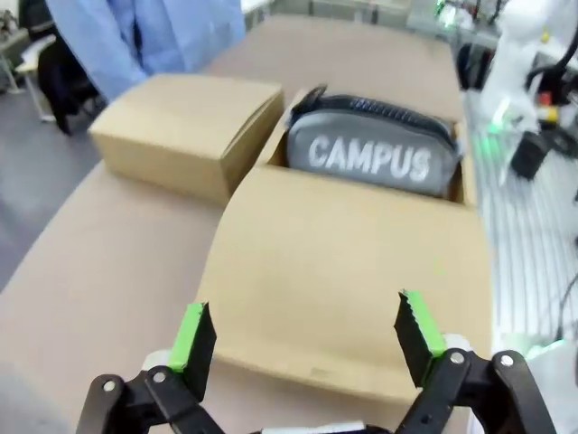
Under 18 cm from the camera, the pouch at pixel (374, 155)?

no

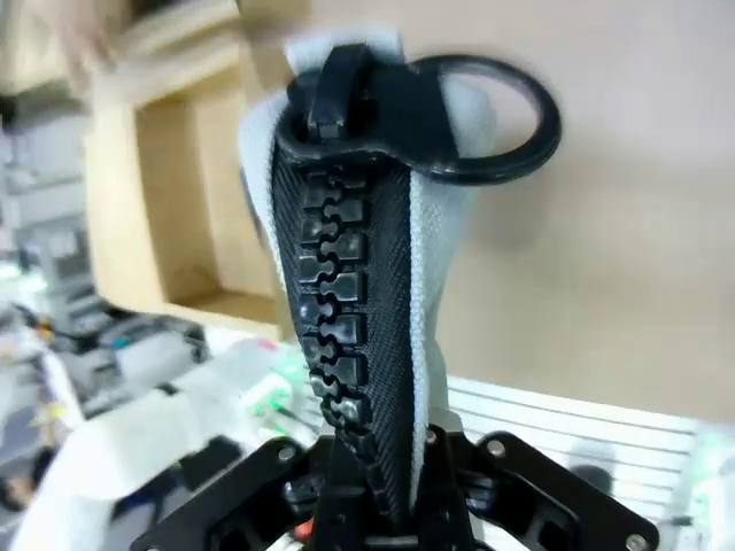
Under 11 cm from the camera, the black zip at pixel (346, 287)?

yes

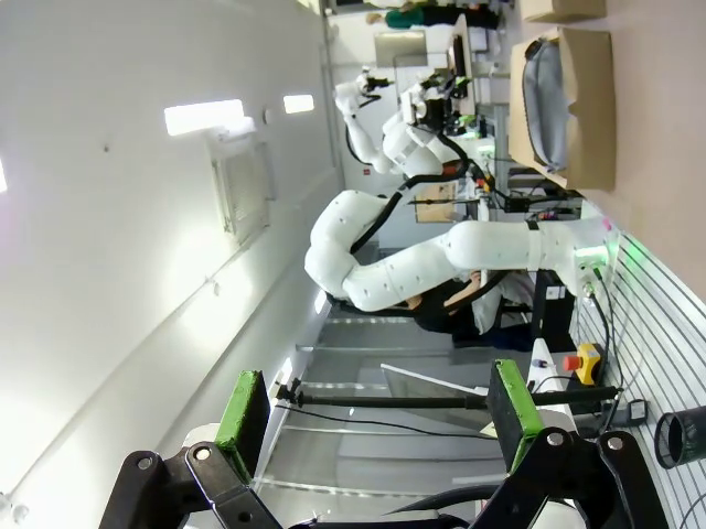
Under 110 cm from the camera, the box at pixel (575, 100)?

yes

